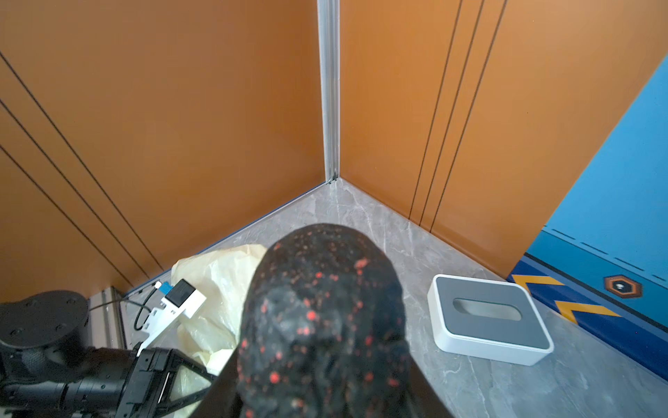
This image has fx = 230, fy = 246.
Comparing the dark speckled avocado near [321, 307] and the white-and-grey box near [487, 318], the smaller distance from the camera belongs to the dark speckled avocado.
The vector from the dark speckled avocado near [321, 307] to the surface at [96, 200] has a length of sixty-five centimetres.
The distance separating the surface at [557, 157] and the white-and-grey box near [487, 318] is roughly thirty centimetres.
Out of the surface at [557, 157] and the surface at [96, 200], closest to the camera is the surface at [557, 157].
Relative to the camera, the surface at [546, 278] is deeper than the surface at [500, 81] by eight centimetres.
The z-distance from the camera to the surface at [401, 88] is fifty-eight centimetres.
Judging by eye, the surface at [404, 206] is seventy-four centimetres from the camera.
